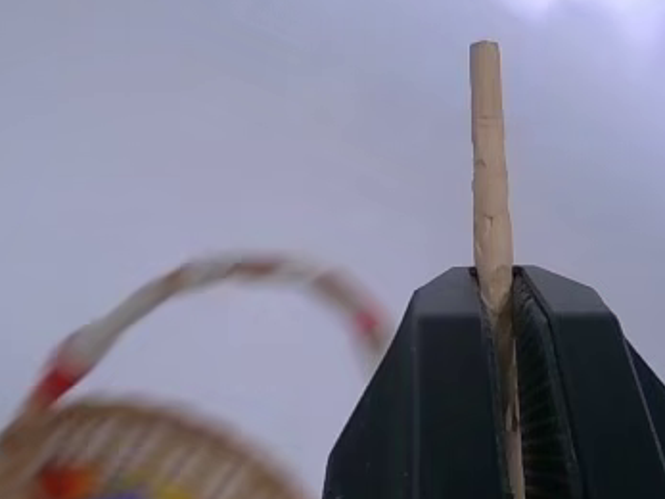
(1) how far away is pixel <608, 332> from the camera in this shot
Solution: That's 0.073 m.
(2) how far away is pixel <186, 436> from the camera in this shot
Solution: That's 0.513 m.
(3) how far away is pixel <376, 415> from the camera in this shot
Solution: That's 0.068 m.
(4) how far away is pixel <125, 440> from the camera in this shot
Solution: That's 0.505 m.
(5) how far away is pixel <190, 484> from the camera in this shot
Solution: That's 0.504 m.
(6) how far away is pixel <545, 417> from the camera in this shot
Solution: That's 0.070 m.
